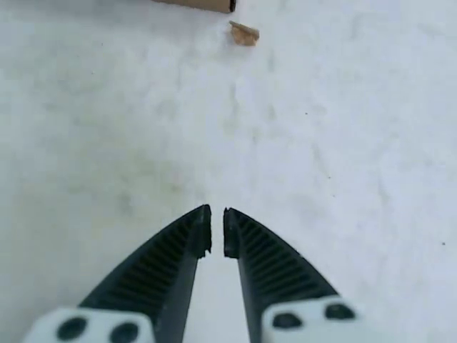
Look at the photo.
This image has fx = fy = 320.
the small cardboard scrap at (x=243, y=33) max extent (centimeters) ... 1.8
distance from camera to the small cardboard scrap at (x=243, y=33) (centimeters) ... 20.5
